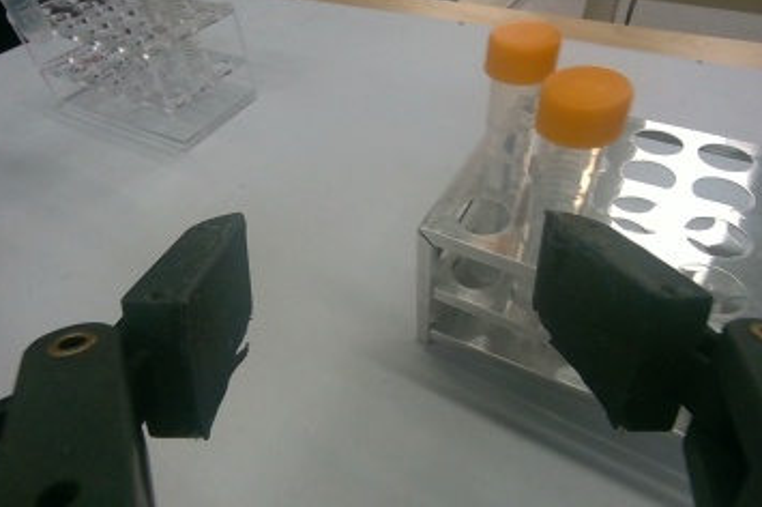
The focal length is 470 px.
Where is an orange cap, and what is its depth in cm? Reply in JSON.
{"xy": [587, 93], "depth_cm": 10.9}
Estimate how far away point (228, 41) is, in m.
0.45
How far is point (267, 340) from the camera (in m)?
0.22
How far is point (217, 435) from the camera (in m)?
0.19
